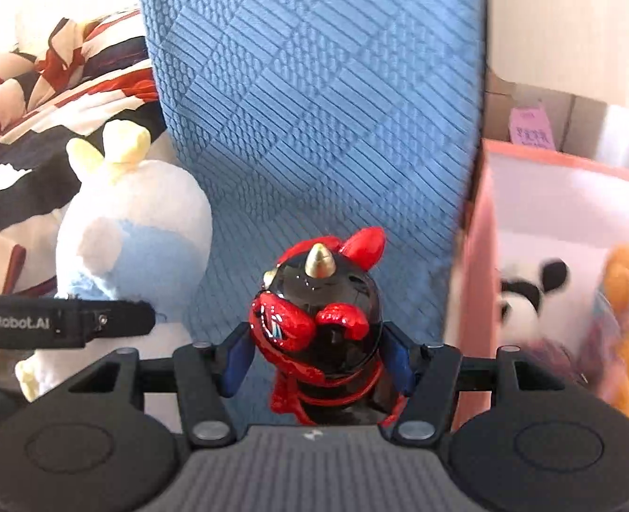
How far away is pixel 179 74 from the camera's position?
334 millimetres

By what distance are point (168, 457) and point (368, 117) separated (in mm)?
313

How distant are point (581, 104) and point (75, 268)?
131.6 cm

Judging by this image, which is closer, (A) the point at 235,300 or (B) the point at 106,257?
(B) the point at 106,257

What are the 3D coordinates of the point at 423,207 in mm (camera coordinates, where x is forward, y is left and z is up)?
(337, -111, 48)

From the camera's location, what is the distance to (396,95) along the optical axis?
0.905 ft

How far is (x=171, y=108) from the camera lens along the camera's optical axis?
1.195 ft

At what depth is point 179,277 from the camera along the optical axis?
0.632 ft

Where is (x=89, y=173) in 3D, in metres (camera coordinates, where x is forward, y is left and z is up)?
(0.183, 0.144, 0.051)

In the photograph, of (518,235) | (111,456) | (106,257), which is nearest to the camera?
(111,456)

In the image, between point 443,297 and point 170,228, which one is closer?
point 170,228

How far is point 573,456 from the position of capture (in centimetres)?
4.0

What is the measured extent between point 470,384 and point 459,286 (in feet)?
0.92

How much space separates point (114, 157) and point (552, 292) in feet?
1.19

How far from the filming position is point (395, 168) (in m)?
0.33

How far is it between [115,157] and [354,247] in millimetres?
162

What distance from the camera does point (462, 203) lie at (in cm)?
31.8

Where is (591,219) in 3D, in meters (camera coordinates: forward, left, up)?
(0.316, -0.331, 0.040)

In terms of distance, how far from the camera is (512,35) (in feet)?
0.82

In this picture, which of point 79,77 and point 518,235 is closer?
point 518,235

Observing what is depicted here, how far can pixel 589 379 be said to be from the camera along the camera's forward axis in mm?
179

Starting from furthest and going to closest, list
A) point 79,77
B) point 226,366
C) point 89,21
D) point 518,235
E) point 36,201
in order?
point 89,21 > point 79,77 > point 518,235 > point 36,201 > point 226,366
